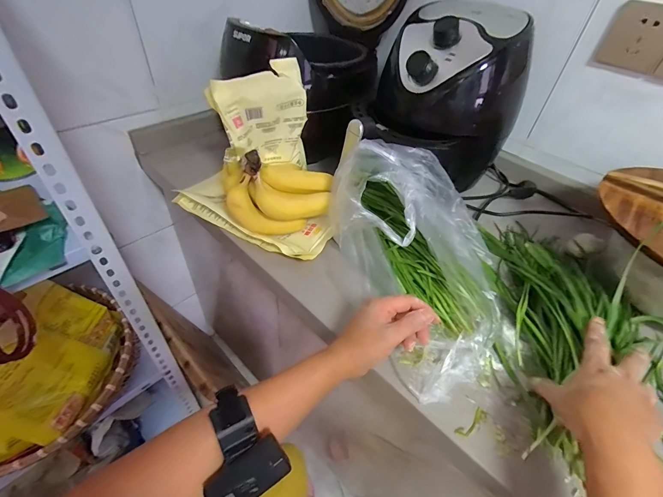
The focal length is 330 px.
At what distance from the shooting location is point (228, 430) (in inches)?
12.15

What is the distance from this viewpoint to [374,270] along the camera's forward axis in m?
0.47

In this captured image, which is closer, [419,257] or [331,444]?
[419,257]

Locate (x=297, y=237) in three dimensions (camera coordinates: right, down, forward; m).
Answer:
(-0.059, -0.019, 0.570)

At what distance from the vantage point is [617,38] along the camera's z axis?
0.54 metres

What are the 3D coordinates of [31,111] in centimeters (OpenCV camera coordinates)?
(-30.9, -14.1, 33.9)

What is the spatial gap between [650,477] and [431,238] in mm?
293

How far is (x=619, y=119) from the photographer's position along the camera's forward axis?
2.001ft

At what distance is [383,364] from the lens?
0.41 metres

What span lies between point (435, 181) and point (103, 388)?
665 mm

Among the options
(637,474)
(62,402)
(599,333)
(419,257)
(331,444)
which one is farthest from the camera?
(331,444)

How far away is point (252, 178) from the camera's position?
0.48 metres

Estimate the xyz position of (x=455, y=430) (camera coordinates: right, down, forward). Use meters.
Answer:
(0.137, 0.202, 0.365)

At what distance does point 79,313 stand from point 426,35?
80.4 centimetres

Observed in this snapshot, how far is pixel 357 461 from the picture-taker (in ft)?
3.04

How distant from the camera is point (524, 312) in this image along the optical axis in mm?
453

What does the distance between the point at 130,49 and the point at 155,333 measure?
0.69 metres

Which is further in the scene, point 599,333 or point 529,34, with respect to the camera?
point 529,34

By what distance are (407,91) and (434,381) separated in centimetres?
46.4

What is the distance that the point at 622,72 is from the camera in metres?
0.56

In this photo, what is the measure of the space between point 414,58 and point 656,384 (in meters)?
0.56

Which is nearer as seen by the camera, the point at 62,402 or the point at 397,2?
the point at 62,402

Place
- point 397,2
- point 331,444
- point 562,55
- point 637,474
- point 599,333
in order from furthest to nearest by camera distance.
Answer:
point 331,444 → point 397,2 → point 562,55 → point 599,333 → point 637,474
